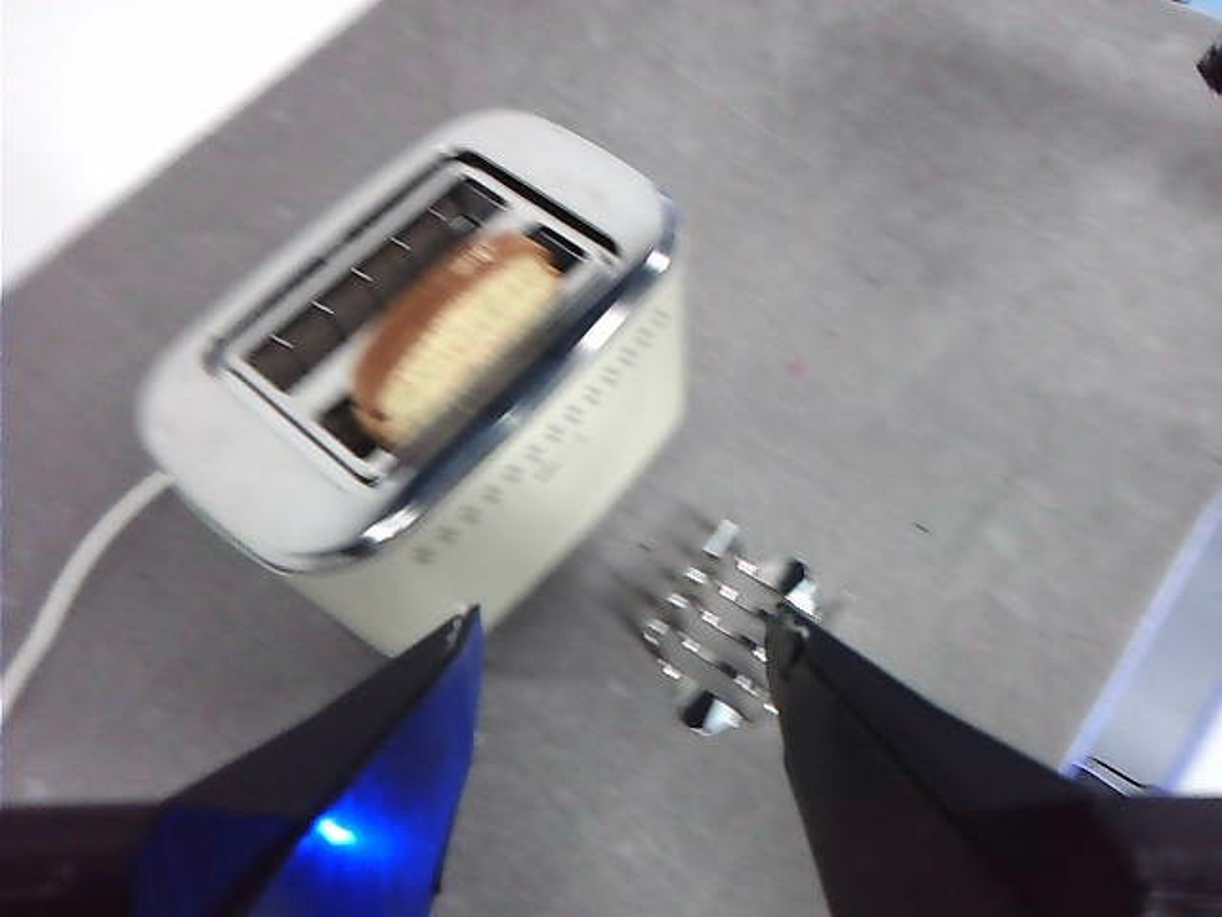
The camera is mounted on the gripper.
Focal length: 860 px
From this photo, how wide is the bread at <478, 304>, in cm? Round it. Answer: That'd be about 5 cm.
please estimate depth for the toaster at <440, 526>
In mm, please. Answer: Estimated at 374 mm.
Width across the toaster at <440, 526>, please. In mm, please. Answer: 250 mm
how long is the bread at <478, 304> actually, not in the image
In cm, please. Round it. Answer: Around 11 cm, longest side.
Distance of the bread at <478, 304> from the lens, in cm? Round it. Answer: I'd say 37 cm.
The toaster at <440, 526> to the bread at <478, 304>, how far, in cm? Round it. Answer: It's about 10 cm.
